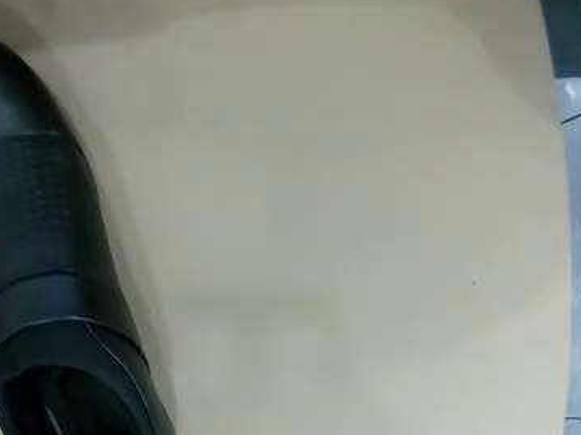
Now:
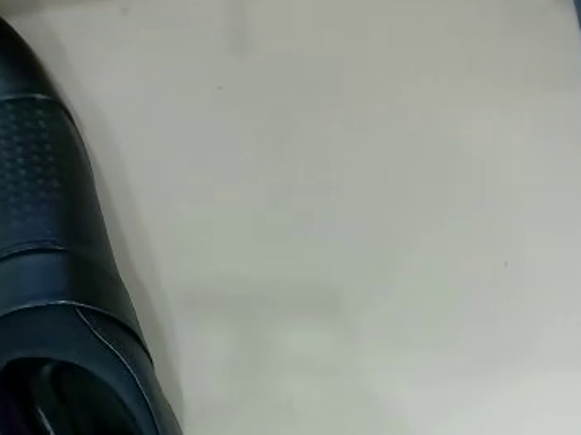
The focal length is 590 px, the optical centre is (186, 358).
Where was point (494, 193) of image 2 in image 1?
[463, 218]
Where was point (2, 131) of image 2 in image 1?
[20, 163]
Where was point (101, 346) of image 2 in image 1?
[106, 356]
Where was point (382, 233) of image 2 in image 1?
[358, 255]
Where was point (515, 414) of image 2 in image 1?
[481, 421]
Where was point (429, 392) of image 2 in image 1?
[400, 399]
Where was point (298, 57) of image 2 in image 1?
[285, 95]
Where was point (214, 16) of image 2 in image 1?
[210, 57]
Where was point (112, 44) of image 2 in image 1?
[117, 81]
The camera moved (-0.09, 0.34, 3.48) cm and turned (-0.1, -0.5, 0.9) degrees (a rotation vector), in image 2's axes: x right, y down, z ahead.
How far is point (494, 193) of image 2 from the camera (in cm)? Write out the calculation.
Same point in image 1: (463, 218)
Lens distortion: too large to triangulate
Depth ~ 27.9 cm
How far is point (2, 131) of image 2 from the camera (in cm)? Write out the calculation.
Same point in image 1: (20, 163)
Lens distortion: too large to triangulate
Depth ~ 22.0 cm
